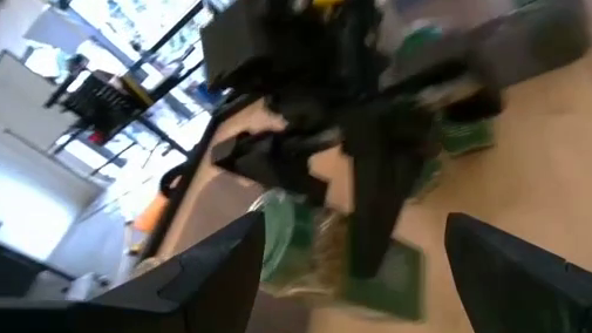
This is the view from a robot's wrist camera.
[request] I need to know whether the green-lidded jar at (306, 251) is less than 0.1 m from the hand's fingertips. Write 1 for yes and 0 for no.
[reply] 1
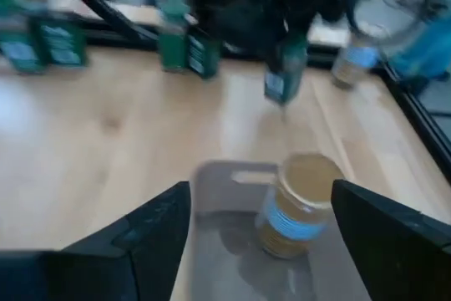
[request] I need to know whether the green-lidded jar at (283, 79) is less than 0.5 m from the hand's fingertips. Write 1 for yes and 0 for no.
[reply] 1
